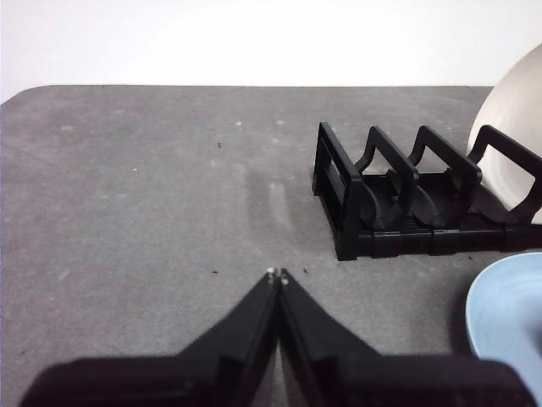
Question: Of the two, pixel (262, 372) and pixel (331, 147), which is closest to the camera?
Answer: pixel (262, 372)

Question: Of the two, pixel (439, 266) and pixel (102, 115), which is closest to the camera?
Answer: pixel (439, 266)

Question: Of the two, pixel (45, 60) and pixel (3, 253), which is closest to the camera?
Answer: pixel (3, 253)

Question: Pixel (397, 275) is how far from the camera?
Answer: roughly 31.2 cm

